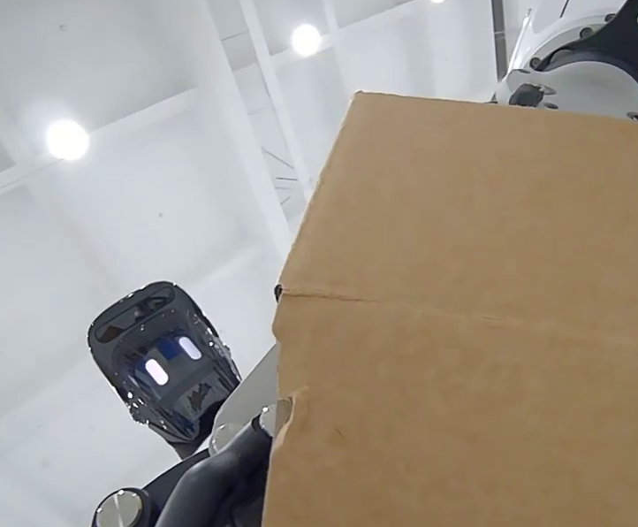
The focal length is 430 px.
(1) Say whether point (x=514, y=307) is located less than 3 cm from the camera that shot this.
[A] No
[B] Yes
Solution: [A]
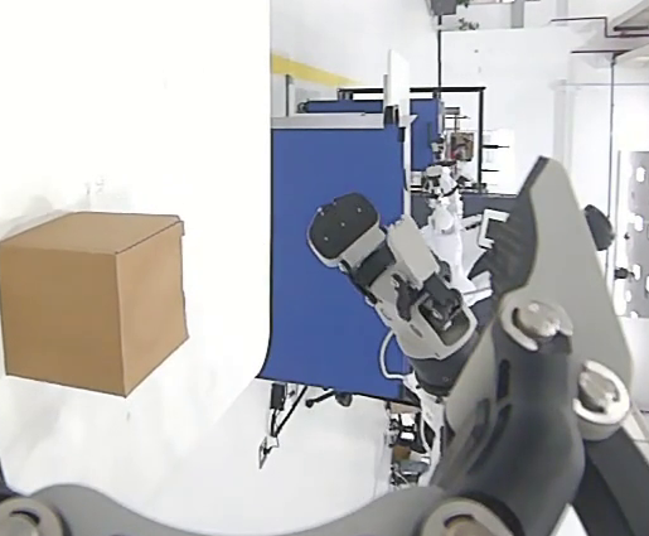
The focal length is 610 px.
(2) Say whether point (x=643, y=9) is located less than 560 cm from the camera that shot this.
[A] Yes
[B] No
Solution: [B]
